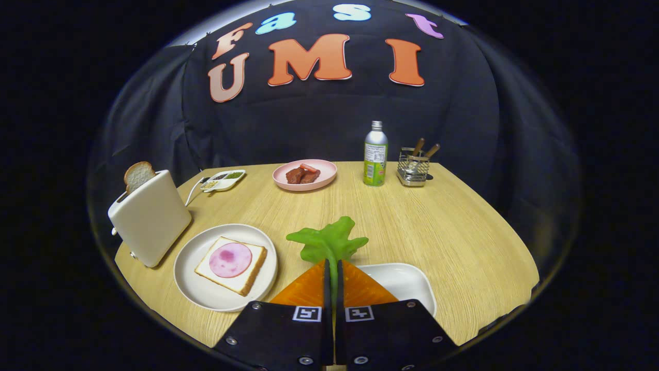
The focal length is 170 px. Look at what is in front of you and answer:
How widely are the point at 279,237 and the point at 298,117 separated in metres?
0.608

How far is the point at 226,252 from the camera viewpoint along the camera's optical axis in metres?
0.221

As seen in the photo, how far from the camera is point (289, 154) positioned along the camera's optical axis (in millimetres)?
803

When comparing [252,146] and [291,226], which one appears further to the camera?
[252,146]

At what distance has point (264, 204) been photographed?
421 mm

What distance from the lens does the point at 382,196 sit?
1.415ft

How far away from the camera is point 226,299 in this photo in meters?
0.155

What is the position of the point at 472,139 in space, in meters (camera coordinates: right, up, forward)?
(0.645, 0.254, 0.539)

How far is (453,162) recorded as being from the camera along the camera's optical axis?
65.8cm

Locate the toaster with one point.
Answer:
[152,217]

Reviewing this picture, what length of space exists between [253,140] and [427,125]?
2.772 ft

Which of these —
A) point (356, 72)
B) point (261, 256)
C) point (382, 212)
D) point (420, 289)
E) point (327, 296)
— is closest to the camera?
point (327, 296)

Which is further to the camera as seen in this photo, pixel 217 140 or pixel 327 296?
pixel 217 140

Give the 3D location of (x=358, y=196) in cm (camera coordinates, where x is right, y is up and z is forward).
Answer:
(7.7, -3.2, 44.0)

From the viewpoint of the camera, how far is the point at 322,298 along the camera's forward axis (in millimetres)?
80

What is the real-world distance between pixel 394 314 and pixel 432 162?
2.783 ft

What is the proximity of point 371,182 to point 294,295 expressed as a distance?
43.2cm

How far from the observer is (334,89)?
60.9cm
